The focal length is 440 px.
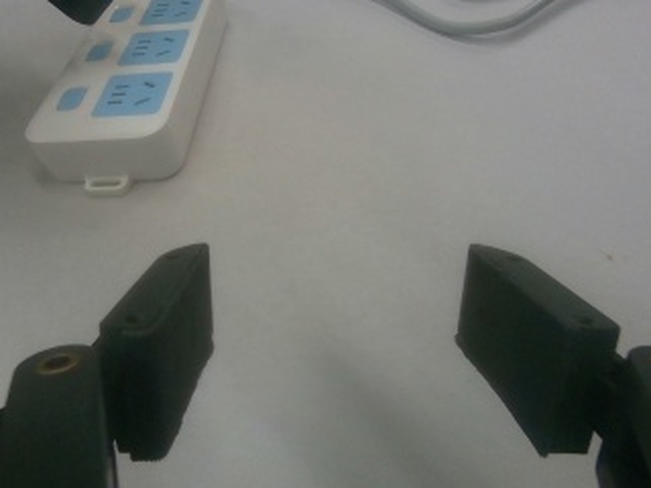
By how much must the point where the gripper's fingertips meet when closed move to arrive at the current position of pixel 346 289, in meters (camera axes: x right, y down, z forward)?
(0.006, 0.011, 0.058)

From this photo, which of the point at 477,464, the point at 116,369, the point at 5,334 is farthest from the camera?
the point at 5,334

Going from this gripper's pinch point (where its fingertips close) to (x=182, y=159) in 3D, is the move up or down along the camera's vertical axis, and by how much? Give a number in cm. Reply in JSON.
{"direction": "up", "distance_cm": 4.7}

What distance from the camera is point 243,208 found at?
197 millimetres

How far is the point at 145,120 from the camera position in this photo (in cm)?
19.2

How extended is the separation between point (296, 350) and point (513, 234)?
99 mm

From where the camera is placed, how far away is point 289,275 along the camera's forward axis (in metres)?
0.176

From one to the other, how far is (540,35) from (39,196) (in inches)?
11.22

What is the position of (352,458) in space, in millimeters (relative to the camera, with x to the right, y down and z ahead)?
(8, 66, 137)

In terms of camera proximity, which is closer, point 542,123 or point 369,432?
point 369,432

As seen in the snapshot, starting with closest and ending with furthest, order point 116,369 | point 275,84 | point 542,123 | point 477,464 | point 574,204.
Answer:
point 116,369
point 477,464
point 574,204
point 542,123
point 275,84

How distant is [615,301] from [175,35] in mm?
238

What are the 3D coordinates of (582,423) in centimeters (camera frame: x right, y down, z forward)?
(4.1, 2.9, 7.3)

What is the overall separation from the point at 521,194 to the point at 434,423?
0.350ft

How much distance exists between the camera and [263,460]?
0.450ft

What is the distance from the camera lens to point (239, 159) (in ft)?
0.705

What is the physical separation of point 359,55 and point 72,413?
0.247 m

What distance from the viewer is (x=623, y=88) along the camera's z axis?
231 mm

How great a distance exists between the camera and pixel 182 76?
210 millimetres

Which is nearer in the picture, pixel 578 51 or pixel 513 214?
pixel 513 214

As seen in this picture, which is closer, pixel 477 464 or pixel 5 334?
pixel 477 464

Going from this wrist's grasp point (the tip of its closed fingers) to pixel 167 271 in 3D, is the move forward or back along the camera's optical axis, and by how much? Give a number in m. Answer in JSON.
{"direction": "back", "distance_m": 0.027}

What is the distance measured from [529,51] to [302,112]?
0.133 m

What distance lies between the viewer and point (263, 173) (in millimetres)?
208

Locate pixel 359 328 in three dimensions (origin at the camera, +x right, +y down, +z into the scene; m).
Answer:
(0.012, 0.031, 0.162)

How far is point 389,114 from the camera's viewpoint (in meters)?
0.228

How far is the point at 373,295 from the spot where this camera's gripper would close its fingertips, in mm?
60
